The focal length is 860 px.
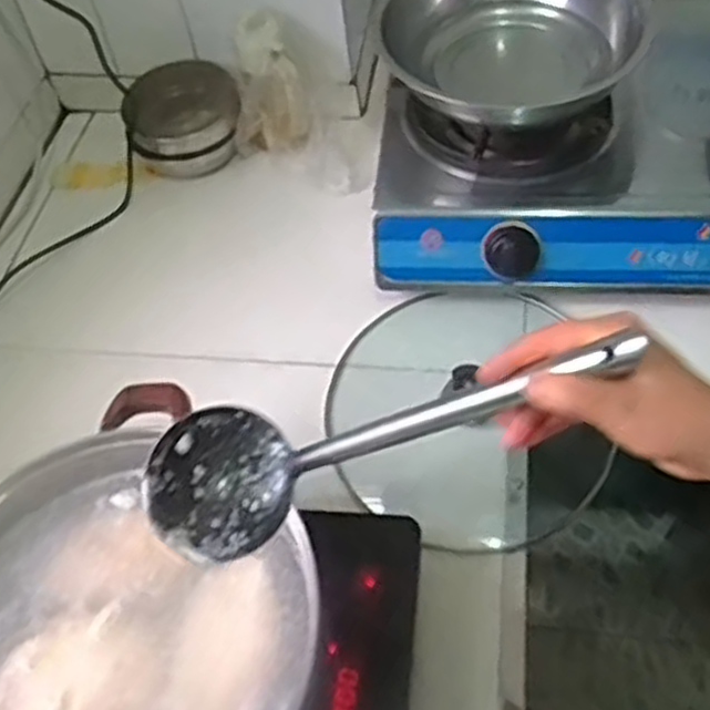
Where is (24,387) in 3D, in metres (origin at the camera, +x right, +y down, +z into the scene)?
(-0.346, 0.024, 0.967)

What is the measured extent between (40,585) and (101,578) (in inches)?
1.85

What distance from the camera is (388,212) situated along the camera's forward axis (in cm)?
87.9

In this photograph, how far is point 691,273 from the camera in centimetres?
85.3

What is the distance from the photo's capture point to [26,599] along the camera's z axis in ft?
2.325

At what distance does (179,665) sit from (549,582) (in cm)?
97.7

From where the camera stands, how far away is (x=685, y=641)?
4.611ft

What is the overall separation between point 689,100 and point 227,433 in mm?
670

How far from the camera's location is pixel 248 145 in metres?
1.079

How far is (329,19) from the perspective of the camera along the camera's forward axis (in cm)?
100.3

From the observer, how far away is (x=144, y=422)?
0.713 metres

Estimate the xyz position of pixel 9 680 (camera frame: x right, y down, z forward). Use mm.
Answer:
(-238, 218, 680)

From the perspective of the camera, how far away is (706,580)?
1.421 meters

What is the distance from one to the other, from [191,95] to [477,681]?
753 mm

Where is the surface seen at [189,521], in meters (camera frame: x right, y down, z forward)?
(-0.101, 0.097, 0.580)

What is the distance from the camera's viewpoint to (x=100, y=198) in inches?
42.54

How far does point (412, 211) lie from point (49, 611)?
0.470 metres
